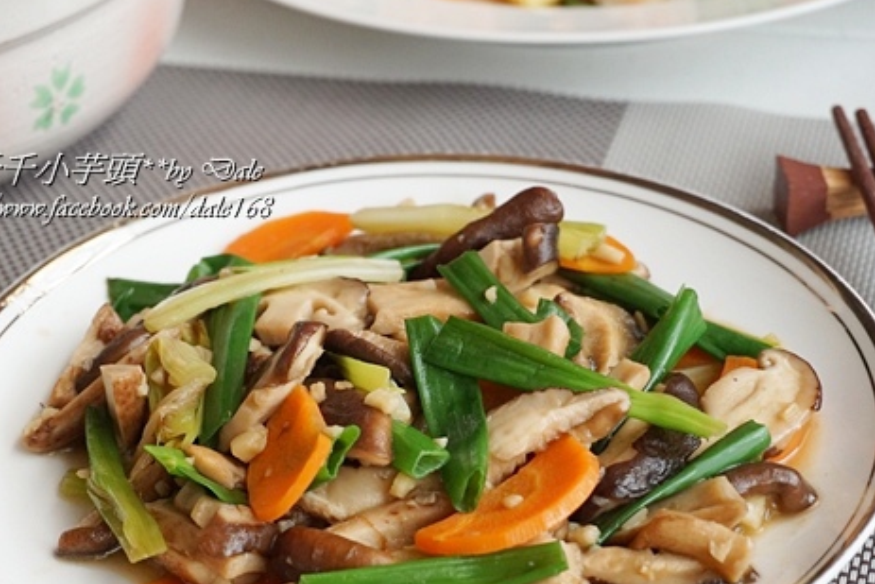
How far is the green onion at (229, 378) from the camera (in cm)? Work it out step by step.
Endpoints: (234, 301), (210, 442)
True span ≈ 3.6 cm
Apparent span = √((234 − 210)² + (442 − 301)²) = 143 px
Focal length ≈ 2080 px
Distance from the camera = focal length × true span / apparent span = 2080 × 3.6 / 143 = 52.4 cm
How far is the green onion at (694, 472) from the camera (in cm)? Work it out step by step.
Endpoints: (596, 525), (769, 431)
True span ≈ 4.6 cm
Apparent span = √((769 − 596)² + (525 − 431)²) = 197 px
Distance from the camera = focal length × true span / apparent span = 2080 × 4.6 / 197 = 48.6 cm
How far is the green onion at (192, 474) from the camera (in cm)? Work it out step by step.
Endpoints: (149, 445), (237, 504)
True span ≈ 2.5 cm
Apparent span = √((237 − 149)² + (504 − 445)²) = 106 px
Distance from the camera = focal length × true span / apparent span = 2080 × 2.5 / 106 = 49.1 cm
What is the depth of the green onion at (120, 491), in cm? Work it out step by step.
Endpoints: (88, 410), (154, 557)
True span ≈ 3.9 cm
Apparent span = √((154 − 88)² + (557 − 410)²) = 161 px
Distance from the camera = focal length × true span / apparent span = 2080 × 3.9 / 161 = 50.4 cm
